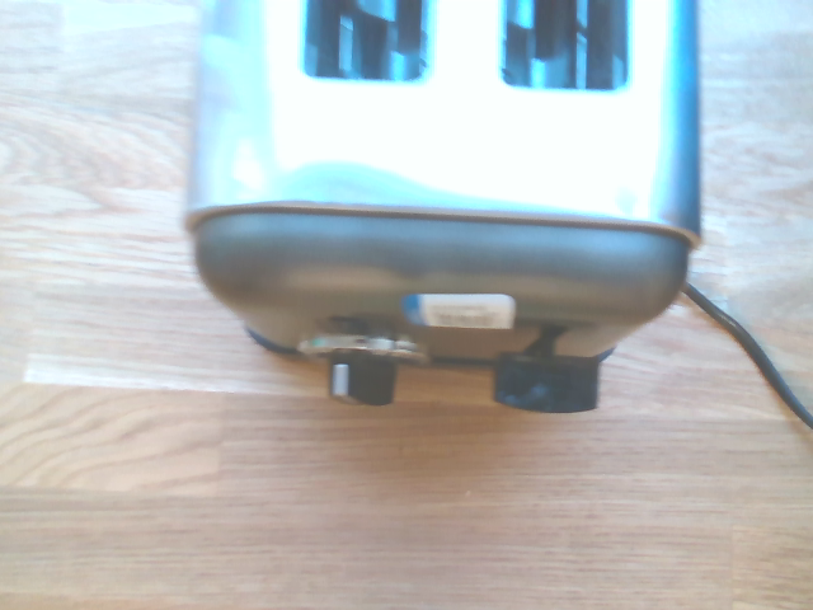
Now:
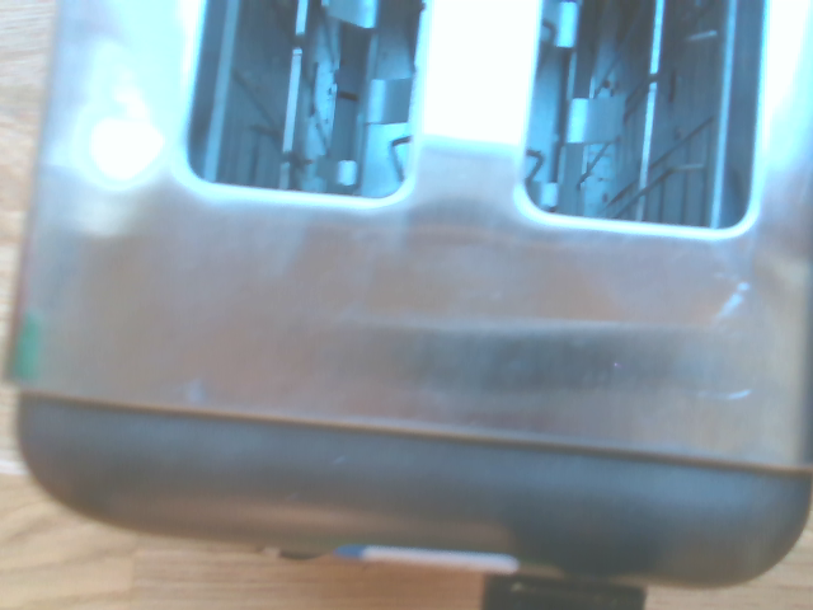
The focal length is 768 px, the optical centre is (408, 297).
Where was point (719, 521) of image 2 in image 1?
[631, 264]
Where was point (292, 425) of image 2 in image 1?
[369, 213]
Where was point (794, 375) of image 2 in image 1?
[670, 172]
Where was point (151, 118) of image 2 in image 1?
[274, 40]
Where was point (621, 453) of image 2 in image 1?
[568, 221]
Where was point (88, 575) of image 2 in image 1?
[173, 465]
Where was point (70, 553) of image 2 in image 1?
[159, 449]
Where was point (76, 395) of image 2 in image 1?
[236, 203]
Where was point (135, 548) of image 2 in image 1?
[211, 442]
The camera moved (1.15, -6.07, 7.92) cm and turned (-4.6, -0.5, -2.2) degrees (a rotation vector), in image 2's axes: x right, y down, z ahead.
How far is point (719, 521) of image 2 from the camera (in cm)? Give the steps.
Same point in image 1: (631, 264)
Lens distortion: small
Corrected for the turn = (631, 264) rotated by (4.6, 0.5, 2.2) degrees = (642, 211)
Parallax in y = 211 - 521 = -310 px
Pixels from centre = 211 - 297 = -86 px
Depth = (focal length * move down - pixels from centre * move ahead) / parallax = (768 * (-6.07) - (-86) * 7.92) / (-310) = (-4661.76 - (-681.12)) / (-310) = -3980.64 / (-310) = 12.8 cm
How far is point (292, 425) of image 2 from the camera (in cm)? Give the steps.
Same point in image 1: (369, 213)
Lens distortion: small
Corrected for the turn = (369, 213) rotated by (4.6, 0.5, 2.2) degrees = (380, 149)
Parallax in y = 149 - 425 = -276 px
Pixels from centre = 149 - 297 = -148 px
Depth = (focal length * move down - pixels from centre * move ahead) / parallax = (768 * (-6.07) - (-148) * 7.92) / (-276) = (-4661.76 - (-1172.16)) / (-276) = -3489.6 / (-276) = 12.6 cm
